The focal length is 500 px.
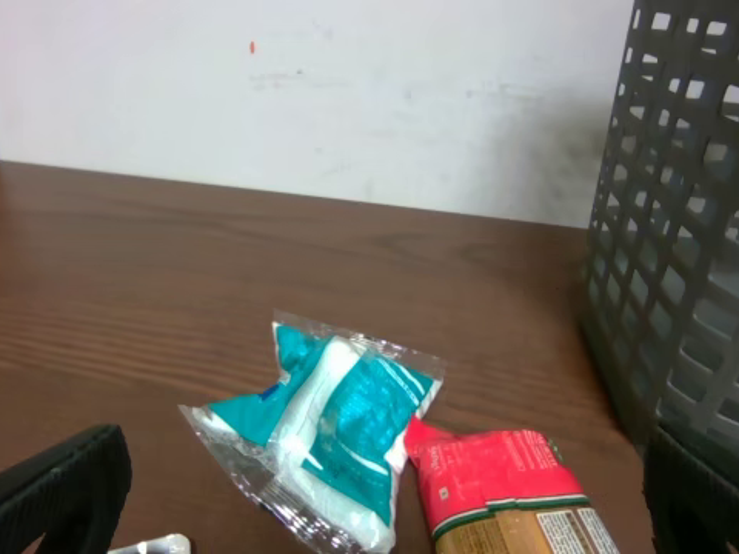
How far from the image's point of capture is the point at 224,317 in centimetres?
39.9

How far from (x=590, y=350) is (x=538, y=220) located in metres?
0.24

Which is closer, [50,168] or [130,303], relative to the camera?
[130,303]

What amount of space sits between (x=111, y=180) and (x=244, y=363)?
390 mm

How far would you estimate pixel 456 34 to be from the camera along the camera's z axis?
51.3 cm

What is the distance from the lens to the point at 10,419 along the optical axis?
0.968ft

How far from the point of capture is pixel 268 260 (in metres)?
0.48

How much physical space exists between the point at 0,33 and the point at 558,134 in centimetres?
64.3

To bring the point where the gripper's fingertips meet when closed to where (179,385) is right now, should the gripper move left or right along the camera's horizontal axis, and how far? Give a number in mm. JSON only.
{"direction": "left", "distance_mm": 125}

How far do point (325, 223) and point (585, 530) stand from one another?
404mm

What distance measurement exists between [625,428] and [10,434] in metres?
0.38

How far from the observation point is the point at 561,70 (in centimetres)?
51.8

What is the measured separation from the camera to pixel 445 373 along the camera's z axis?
0.36 m

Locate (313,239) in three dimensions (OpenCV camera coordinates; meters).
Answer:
(-0.059, -0.039, 0.525)

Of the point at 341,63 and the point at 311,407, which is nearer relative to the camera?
the point at 311,407

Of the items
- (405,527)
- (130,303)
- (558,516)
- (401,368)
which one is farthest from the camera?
(130,303)

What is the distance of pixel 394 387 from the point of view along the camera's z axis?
0.30 meters

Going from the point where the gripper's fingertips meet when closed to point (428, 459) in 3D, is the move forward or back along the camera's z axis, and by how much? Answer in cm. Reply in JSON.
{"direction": "forward", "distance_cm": 17.3}

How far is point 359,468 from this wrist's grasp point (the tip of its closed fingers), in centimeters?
15.6

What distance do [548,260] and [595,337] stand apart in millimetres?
150

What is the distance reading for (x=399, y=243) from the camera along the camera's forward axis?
0.53 m

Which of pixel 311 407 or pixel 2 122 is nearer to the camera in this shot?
pixel 311 407

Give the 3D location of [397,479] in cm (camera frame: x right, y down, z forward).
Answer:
(1.5, 10.6, 26.2)

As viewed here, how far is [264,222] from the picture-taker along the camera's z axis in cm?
55.2

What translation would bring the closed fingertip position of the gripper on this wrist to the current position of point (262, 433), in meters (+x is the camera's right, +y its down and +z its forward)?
(-0.046, 0.036, 0.129)

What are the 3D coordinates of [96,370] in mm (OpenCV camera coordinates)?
(-186, 63, 336)

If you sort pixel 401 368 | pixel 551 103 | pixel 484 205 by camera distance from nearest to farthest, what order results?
pixel 401 368, pixel 551 103, pixel 484 205
